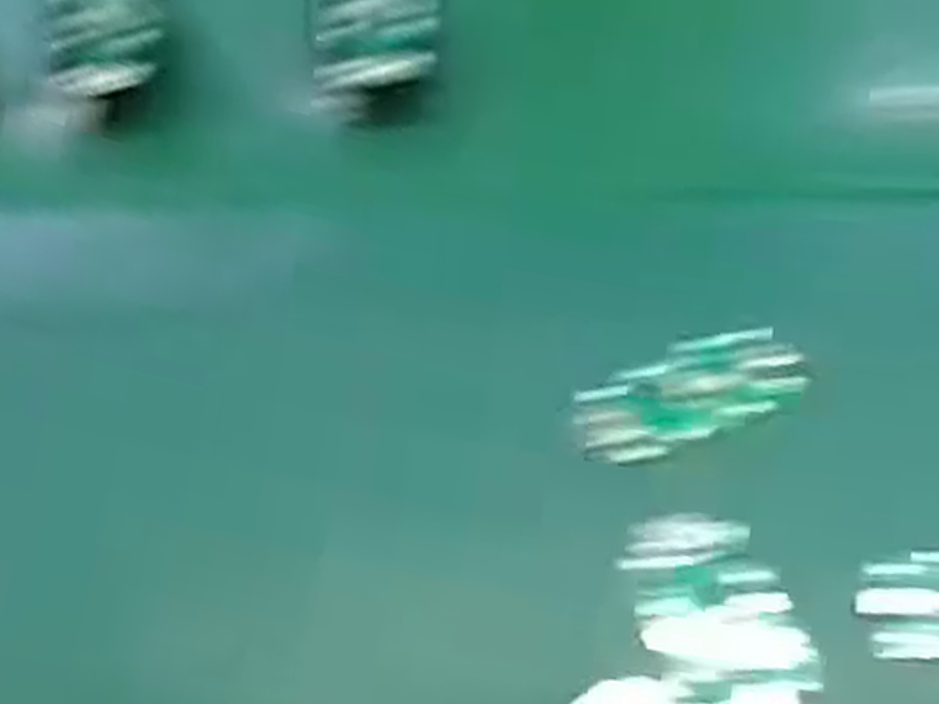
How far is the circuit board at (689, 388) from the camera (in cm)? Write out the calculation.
Edge pixels: (574, 437), (801, 351)
Real size ≈ 7.6 cm
Size in pixels = √((801 - 574)² + (437 - 351)²) = 243 px
Focal length ≈ 1340 px
Depth = focal length · real size / size in pixels = 1340 · 7.6 / 243 = 41.9 cm
